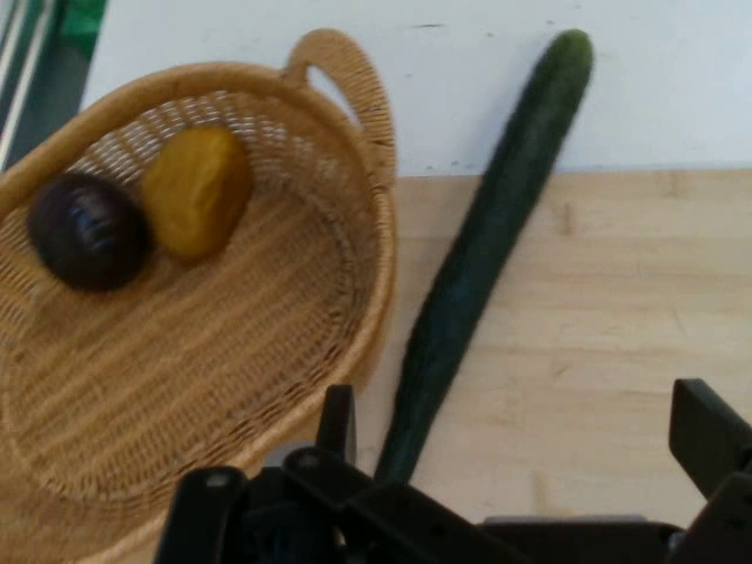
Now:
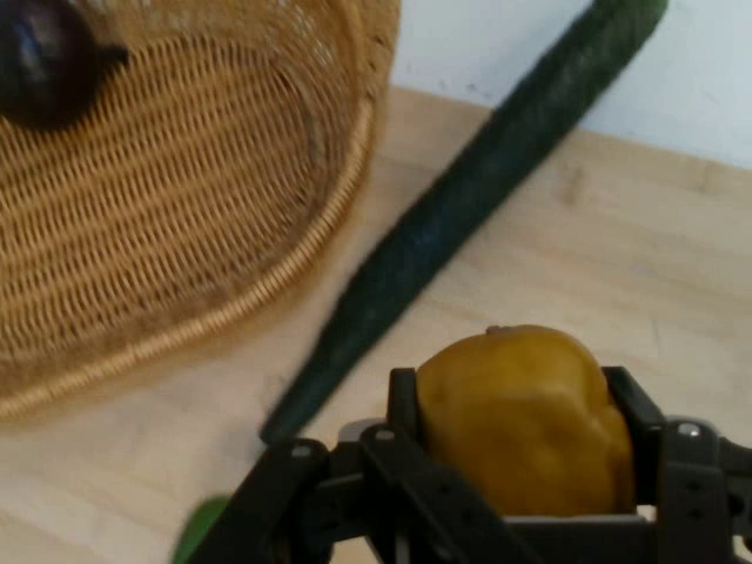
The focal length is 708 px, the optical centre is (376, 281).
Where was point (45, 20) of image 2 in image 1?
[96, 200]
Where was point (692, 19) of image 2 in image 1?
[621, 62]
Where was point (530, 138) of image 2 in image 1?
[520, 190]
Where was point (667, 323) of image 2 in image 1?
[681, 311]
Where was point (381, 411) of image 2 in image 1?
[462, 452]
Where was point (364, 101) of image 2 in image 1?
[381, 193]
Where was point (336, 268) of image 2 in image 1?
[388, 340]
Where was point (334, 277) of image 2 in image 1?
[388, 349]
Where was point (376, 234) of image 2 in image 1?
[413, 303]
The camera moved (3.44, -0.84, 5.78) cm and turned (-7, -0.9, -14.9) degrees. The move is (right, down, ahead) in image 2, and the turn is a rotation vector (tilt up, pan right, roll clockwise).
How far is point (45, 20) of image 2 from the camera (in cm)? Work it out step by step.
Match in image 1: (96, 200)
Lens distortion: small
Without the rotation = (96, 200) rotated by (7, 0.9, 14.9) degrees = (143, 42)
Disparity in x = 143 - 45 = 98 px
Pixels from centre = 143 - 376 = -233 px
Depth = (focal length × move right - pixels from centre × move ahead) / disparity = (708 × 3.44 - (-233) × 5.78) / 98 = (2435.52 - (-1346.74)) / 98 = 3782.26 / 98 = 38.6 cm
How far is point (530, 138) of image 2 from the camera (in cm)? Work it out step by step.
Match in image 1: (520, 190)
Lens distortion: small
Without the rotation = (520, 190) rotated by (7, 0.9, 14.9) degrees = (565, 144)
Disparity in x = 565 - 530 = 35 px
Pixels from centre = 565 - 376 = 189 px
Depth = (focal length × move right - pixels from centre × move ahead) / disparity = (708 × 3.44 - 189 × 5.78) / 35 = (2435.52 - 1092.42) / 35 = 1343.1 / 35 = 38.4 cm
